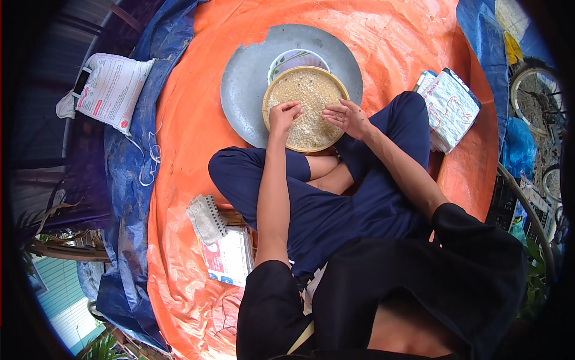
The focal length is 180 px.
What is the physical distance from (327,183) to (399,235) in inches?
10.33

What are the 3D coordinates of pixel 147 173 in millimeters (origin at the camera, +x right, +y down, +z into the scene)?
(-713, 0, 685)

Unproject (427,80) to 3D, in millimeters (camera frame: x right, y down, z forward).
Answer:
(500, -349, 487)

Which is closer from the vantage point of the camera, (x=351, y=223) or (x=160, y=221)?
(x=351, y=223)

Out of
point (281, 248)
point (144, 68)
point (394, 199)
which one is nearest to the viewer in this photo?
point (281, 248)

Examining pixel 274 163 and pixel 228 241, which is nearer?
pixel 274 163

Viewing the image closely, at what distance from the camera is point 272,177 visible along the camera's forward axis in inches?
16.50

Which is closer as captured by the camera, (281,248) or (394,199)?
(281,248)

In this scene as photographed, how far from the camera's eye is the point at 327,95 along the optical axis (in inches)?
20.97

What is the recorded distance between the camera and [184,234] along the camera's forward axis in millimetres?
685

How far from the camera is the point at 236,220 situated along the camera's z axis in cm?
64.9

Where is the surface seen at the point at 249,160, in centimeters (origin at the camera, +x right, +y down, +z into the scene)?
(-11.9, -3.7, 48.6)

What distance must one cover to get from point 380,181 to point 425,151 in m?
0.16

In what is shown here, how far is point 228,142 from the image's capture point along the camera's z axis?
25.15 inches

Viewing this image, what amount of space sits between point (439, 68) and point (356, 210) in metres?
0.73

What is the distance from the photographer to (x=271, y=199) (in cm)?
40.2

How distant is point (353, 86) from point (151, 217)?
1.06 m

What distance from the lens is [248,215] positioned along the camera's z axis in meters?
0.47

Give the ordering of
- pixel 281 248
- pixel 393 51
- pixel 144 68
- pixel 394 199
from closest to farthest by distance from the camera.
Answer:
pixel 281 248, pixel 394 199, pixel 393 51, pixel 144 68

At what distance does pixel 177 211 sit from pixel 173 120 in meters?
0.40

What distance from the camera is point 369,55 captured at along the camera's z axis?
0.54 m

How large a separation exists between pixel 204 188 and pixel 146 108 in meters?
0.54

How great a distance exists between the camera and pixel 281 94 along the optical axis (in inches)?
20.98
